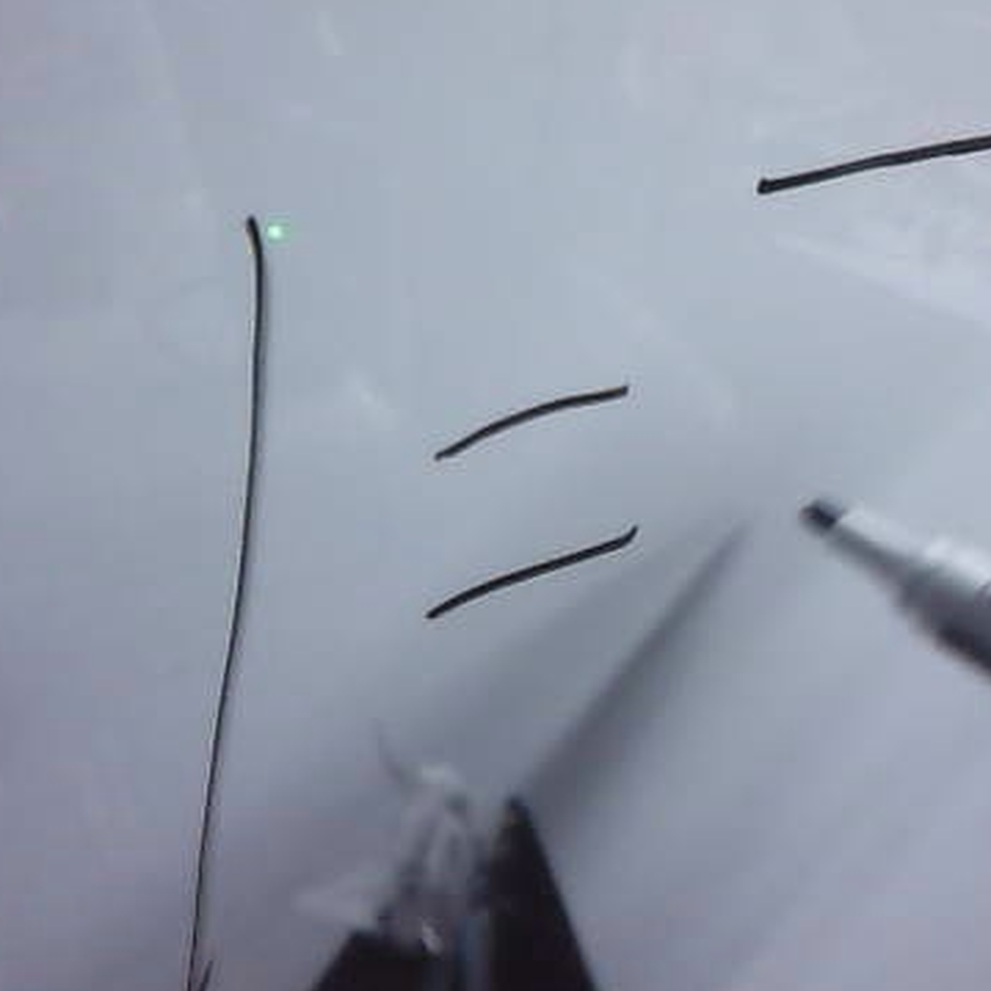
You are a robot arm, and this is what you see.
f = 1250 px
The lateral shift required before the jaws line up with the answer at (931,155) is 64 millimeters right.
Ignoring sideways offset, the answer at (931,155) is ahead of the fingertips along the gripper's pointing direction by 138 millimeters.
